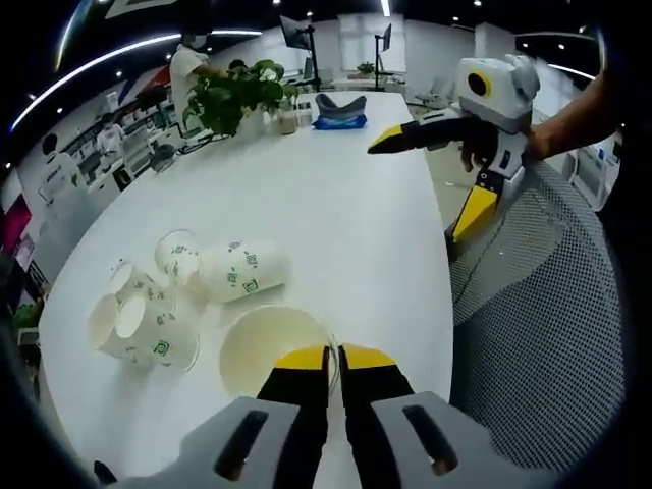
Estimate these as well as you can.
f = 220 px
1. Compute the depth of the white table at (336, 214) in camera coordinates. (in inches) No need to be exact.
13 inches.
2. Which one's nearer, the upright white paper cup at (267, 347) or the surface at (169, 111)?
The upright white paper cup at (267, 347).
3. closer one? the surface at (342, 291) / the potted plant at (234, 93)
The surface at (342, 291).
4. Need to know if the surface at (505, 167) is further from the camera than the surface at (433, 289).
No.
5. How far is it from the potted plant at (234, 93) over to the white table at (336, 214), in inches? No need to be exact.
21 inches.
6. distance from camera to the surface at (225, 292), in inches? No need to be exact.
8 inches.
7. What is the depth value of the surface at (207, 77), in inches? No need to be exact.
19 inches.
